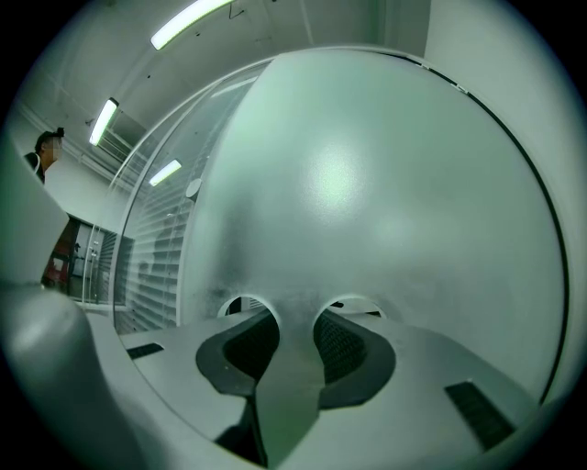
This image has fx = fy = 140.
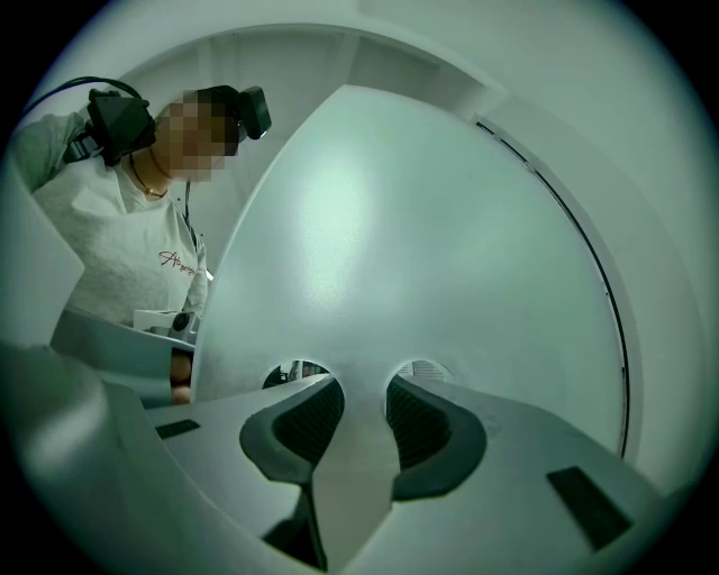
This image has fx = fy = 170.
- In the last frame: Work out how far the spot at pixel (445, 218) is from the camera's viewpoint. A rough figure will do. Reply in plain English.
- It's roughly 0.12 m from the lens.
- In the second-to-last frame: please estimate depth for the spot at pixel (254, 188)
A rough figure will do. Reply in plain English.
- Looks like 0.13 m.
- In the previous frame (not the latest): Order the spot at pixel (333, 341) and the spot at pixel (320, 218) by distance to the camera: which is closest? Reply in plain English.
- That's the spot at pixel (333, 341).
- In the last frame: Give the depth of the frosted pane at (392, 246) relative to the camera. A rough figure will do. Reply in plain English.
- I'd say 0.11 m.
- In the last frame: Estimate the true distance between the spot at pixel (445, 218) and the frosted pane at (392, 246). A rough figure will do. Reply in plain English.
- 0.05 m
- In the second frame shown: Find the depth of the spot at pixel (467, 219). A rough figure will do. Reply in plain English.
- The camera is 0.12 m from the spot at pixel (467, 219).
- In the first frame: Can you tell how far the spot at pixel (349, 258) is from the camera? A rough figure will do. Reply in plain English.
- 0.10 m, roughly.
